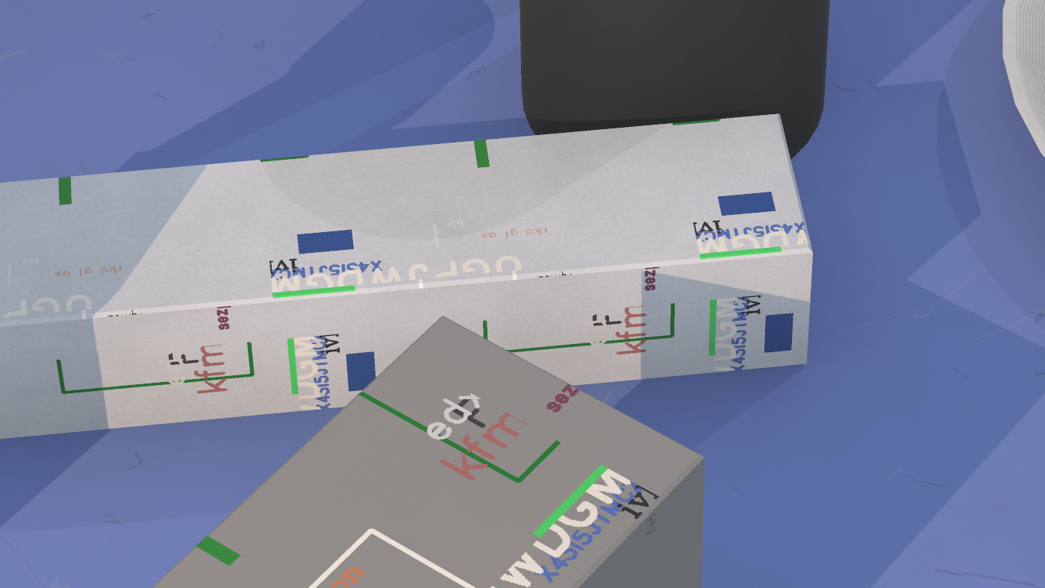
Checking: how far is the surface at [598, 520] from my camera right now? The surface at [598, 520] appears at a camera distance of 69.8 cm.
Quick one: depth of the surface at [9, 295]? Seen from the camera, the surface at [9, 295] lies at a depth of 79.2 cm.
Could you estimate how far the surface at [66, 24] is from the camera? Measured from the camera, the surface at [66, 24] is 90.9 cm away.
How far away from the viewer does the surface at [533, 217] sit? The surface at [533, 217] lies at roughly 80.6 cm from the camera.
Work out how far the surface at [1040, 115] is from the camera's viewpoint. The camera is separated from the surface at [1040, 115] by 85.5 cm.
What is the distance between the camera and the surface at [337, 387]? The surface at [337, 387] has a depth from the camera of 81.2 cm.
What is the distance between the camera and the surface at [563, 357]? By my estimate, the surface at [563, 357] is 81.3 cm from the camera.
